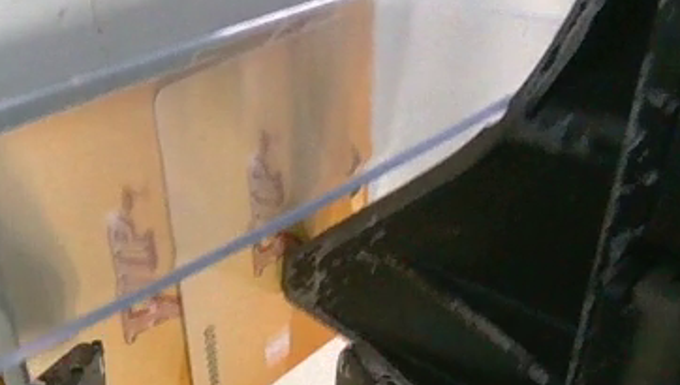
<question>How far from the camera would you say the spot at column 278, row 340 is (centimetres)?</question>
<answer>Roughly 19.8 centimetres.</answer>
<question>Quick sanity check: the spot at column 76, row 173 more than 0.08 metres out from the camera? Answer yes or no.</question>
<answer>yes</answer>
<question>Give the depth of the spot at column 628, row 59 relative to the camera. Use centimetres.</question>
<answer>It's roughly 11.9 centimetres from the lens.</answer>
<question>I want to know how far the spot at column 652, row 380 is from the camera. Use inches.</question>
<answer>4.3 inches, roughly.</answer>
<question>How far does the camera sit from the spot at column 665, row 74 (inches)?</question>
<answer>4.2 inches.</answer>
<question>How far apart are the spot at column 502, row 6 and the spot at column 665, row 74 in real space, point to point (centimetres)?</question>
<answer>It comes to 13.8 centimetres.</answer>
